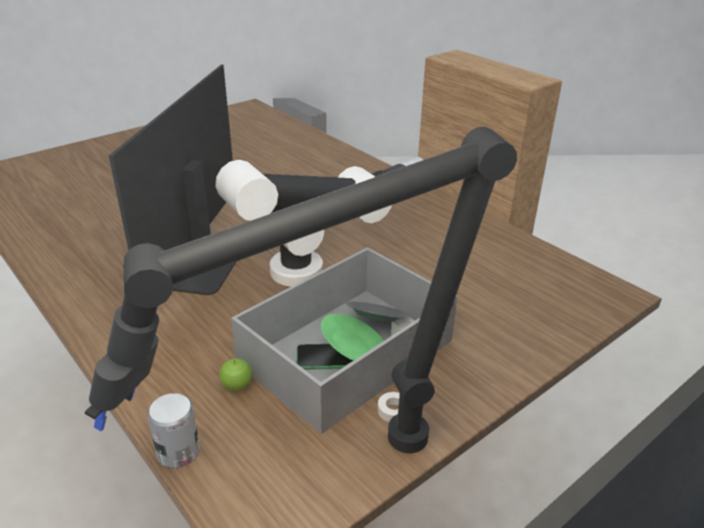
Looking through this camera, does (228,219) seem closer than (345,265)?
No

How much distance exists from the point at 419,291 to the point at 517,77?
37.66 inches

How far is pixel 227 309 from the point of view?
58.26 inches

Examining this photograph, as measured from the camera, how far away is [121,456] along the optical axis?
2.153 metres

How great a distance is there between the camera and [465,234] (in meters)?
0.927

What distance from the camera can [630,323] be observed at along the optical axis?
1469mm

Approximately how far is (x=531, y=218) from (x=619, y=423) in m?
0.802

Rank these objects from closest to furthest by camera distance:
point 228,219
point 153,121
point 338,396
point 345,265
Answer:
point 338,396, point 153,121, point 345,265, point 228,219

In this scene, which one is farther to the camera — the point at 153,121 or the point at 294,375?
the point at 153,121

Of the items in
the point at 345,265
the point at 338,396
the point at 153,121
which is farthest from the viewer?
the point at 345,265

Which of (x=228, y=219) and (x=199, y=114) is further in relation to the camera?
(x=228, y=219)

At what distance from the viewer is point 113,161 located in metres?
1.160

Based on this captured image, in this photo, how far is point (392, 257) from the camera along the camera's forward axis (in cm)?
167.3

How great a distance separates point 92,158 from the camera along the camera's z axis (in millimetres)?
2152

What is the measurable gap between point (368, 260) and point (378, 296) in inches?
3.50

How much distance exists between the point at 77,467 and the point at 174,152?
1.261 meters

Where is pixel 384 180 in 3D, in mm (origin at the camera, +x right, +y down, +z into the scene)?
(42, -108, 837)

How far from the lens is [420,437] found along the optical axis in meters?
1.126

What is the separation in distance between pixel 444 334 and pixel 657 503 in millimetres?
609

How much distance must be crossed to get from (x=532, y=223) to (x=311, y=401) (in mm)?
1368

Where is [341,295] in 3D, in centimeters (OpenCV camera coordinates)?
(-2.3, 7.1, 147.9)

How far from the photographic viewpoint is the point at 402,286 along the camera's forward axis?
1.437 metres

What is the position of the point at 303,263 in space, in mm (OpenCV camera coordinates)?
(-117, -1, 1554)
